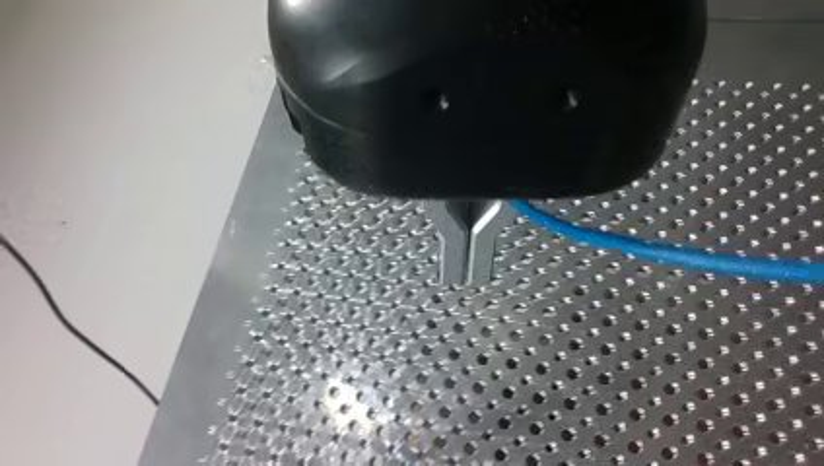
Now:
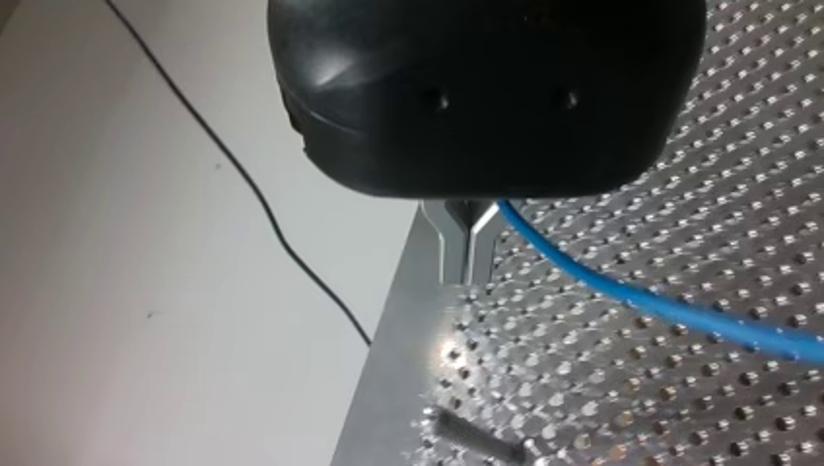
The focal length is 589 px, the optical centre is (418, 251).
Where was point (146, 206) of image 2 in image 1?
out of view
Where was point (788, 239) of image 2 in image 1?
[509, 294]
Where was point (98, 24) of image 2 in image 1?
out of view
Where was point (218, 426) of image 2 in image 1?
out of view
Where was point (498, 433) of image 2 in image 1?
out of view
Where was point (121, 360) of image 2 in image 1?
out of view
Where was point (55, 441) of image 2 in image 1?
out of view
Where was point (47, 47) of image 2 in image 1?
out of view
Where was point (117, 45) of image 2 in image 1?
out of view
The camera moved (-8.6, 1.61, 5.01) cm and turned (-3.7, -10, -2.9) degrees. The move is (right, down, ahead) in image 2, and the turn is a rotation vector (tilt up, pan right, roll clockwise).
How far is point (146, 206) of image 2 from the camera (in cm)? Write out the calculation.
Match in image 1: out of view, so can't triangulate
Depth ≈ 149.5 cm
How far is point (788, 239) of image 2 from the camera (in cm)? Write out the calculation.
Match in image 1: (509, 294)
Lens distortion: small
Corrected for the turn = (509, 294) rotated by (3.7, 10, 2.9) degrees = (616, 264)
Shift in x = 616 - 788 = -172 px
Pixels from centre = 616 - 418 = 198 px
Depth = (focal length · move right - pixels from centre · move ahead) / shift = (589 · (-8.6) - 198 · 5.01) / (-172) = (-5065.4 - 991.98) / (-172) = -6057.38 / (-172) = 35.2 cm
